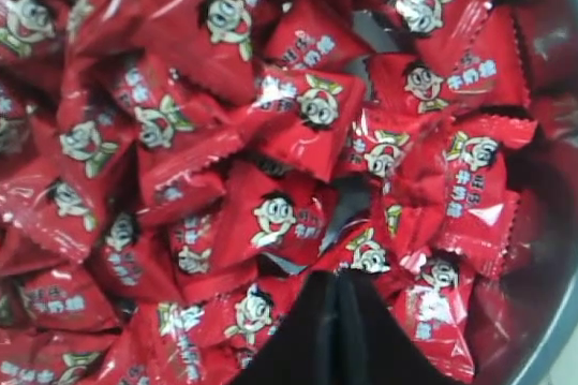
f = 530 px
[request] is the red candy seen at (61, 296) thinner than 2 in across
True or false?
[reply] true
